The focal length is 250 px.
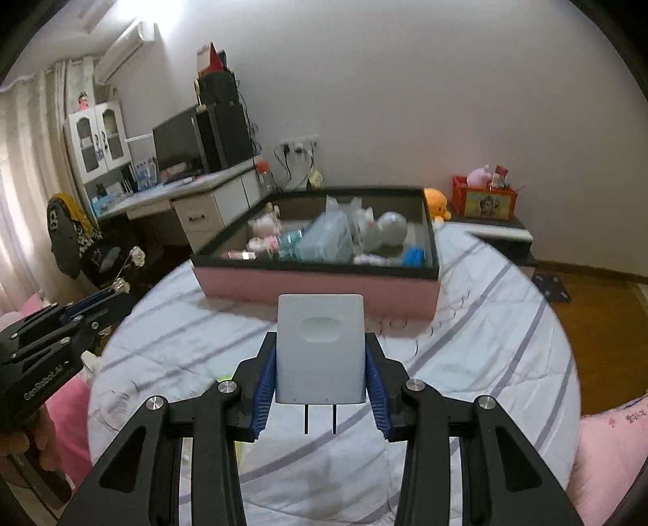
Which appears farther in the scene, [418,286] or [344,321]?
[418,286]

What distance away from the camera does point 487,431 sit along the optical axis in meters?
0.05

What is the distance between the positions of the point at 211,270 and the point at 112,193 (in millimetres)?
2360

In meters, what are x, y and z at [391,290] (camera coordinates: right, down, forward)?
(0.063, 0.011, 0.213)

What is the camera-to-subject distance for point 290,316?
107 mm

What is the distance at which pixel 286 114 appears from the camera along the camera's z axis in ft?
3.86

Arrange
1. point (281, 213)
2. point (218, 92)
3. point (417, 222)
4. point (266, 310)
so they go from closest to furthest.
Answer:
1. point (266, 310)
2. point (417, 222)
3. point (281, 213)
4. point (218, 92)

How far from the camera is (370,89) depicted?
0.98 meters

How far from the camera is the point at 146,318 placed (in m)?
0.28

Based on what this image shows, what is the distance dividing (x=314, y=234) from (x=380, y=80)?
1201 millimetres

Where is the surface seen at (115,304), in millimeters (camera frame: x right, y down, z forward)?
(-142, 18, 131)

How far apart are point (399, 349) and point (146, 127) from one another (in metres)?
2.35

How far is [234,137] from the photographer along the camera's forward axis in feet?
3.75

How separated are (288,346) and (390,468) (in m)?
0.11

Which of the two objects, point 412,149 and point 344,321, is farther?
point 412,149

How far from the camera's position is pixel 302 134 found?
4.050ft

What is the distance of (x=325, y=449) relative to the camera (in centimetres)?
13.9
